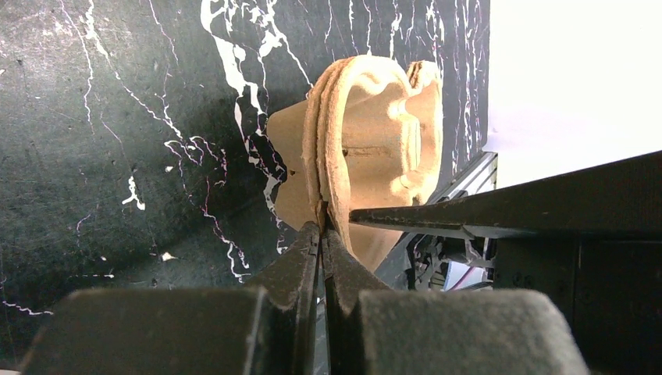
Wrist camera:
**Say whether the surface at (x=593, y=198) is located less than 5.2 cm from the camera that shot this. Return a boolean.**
False

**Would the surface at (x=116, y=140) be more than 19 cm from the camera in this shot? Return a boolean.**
False

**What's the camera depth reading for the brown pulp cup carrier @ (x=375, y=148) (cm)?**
It's roughly 20.1 cm from the lens.

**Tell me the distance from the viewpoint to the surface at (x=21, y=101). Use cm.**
11.6 cm.

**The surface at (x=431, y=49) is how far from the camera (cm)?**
Somewhere near 37.9 cm.

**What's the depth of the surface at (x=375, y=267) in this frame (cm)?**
Roughly 17.5 cm from the viewpoint.

